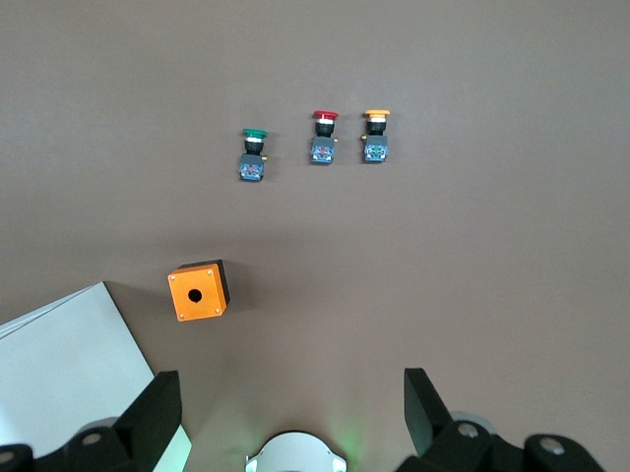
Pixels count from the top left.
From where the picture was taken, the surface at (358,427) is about 71.1 cm away.
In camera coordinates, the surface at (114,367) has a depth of 58.1 cm.
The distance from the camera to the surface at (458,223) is 63.4 cm.
